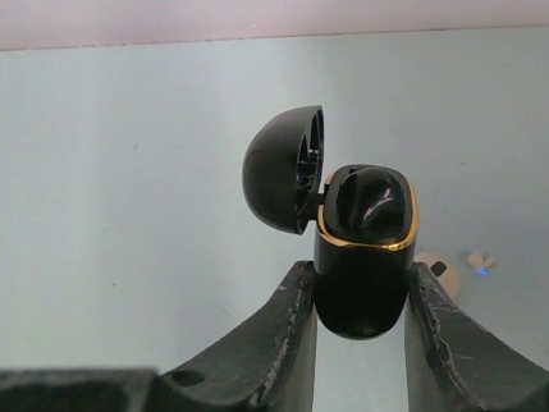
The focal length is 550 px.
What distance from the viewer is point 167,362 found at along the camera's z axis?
48.8 cm

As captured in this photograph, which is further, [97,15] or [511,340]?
[97,15]

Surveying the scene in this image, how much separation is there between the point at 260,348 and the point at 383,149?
1.843ft

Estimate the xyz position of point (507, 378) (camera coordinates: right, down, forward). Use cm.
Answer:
(3.3, 2.5, 7.4)

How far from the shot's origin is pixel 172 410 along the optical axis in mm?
44

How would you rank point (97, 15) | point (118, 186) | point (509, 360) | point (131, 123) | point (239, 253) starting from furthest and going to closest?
point (97, 15)
point (131, 123)
point (118, 186)
point (239, 253)
point (509, 360)

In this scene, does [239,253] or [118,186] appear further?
[118,186]

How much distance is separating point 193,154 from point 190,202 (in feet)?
0.217

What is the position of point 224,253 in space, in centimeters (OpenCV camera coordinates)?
(-4.5, 4.6, 54.9)

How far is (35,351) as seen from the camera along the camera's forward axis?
49.6 centimetres

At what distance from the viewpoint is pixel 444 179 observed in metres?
0.605

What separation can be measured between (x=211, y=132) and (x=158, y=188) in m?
0.095

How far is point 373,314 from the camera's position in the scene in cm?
12.2

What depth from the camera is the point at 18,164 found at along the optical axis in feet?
2.024

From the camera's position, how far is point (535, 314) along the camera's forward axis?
1.659 feet

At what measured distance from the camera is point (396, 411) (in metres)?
0.456

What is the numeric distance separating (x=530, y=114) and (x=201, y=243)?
44.3 cm

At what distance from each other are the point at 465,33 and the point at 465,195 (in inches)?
11.92

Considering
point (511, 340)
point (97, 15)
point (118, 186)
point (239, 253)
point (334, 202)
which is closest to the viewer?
point (334, 202)

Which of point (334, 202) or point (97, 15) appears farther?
point (97, 15)

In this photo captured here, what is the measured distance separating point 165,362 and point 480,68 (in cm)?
54.5

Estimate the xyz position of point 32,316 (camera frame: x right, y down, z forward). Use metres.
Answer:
(-0.204, 0.095, 0.515)

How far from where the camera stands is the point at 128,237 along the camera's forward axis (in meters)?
0.563
